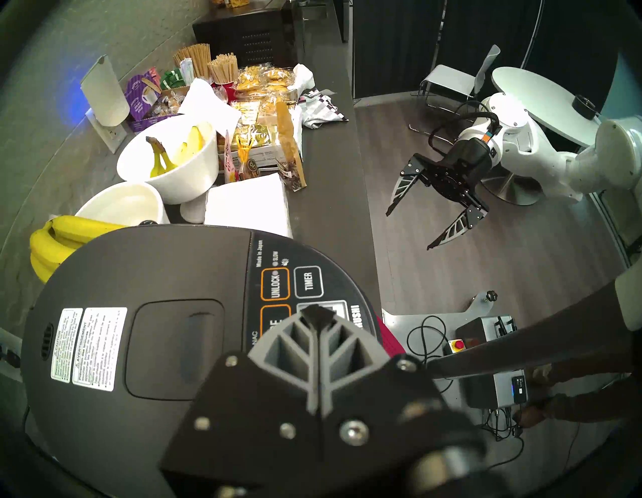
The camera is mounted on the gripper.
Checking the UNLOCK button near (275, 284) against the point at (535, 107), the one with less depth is the UNLOCK button near (275, 284).
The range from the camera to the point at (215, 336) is 0.4 ft.
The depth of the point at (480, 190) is 5.7 ft.
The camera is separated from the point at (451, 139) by 6.6 ft.
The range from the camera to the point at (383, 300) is 4.4 ft.
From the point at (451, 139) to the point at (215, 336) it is 8.1 ft.
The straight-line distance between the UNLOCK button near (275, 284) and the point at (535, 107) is 5.8 ft.
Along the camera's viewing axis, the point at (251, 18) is 2.2 ft out.
